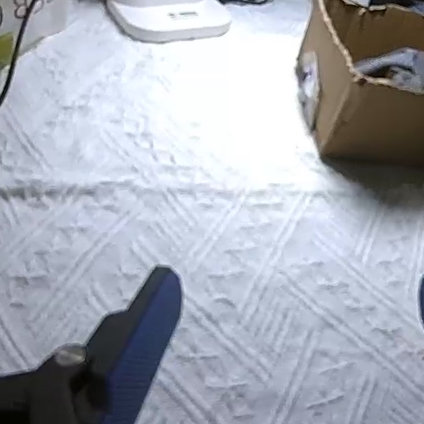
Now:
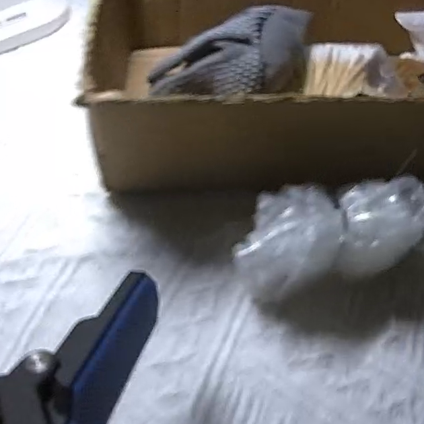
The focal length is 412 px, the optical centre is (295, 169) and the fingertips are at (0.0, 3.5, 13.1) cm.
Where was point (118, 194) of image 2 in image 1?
[327, 157]
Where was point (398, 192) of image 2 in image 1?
out of view
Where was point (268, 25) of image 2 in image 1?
[418, 62]
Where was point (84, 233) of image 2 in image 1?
[311, 178]
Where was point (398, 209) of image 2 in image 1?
out of view
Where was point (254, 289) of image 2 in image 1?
out of view
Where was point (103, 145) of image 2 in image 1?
[351, 114]
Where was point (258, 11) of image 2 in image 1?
[410, 52]
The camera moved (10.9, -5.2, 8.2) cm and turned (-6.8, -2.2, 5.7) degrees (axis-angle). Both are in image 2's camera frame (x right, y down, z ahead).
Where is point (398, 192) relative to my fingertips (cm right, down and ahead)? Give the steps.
Match in image 1: out of view, so can't triangulate
Estimated depth ~ 14.6 cm
Right of the camera = (x - centre x) * depth / focal length = (398 - 295) * 14.6 / 412 = 3.6 cm
Down from the camera = (y - centre y) * depth / focal length = (192 - 169) * 14.6 / 412 = 0.8 cm
Offset = (right, down, depth) - fingertips = (3.6, 0.8, 14.6) - (0.0, 3.5, 13.1) = (3.6, -2.7, 1.5) cm
Between the fingers? no
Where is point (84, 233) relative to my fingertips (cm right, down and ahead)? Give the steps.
Match in image 1: (311, 178)
Lens distortion: too large to triangulate
Estimated depth ~ 16.0 cm
Right of the camera ~ -9.1 cm
Down from the camera ~ 2.8 cm
Offset = (right, down, depth) - fingertips = (-9.1, 2.8, 16.0) - (0.0, 3.5, 13.1) = (-9.1, -0.7, 2.9) cm
Between the fingers? no
